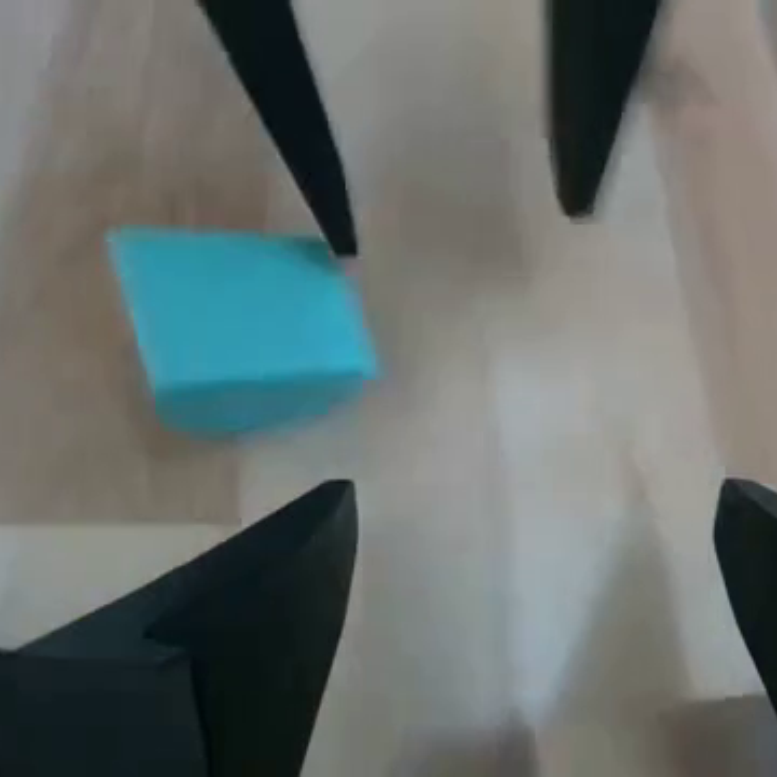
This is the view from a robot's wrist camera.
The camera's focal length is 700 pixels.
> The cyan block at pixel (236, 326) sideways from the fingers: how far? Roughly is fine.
left: 5 centimeters
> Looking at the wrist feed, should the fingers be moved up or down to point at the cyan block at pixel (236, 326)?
up
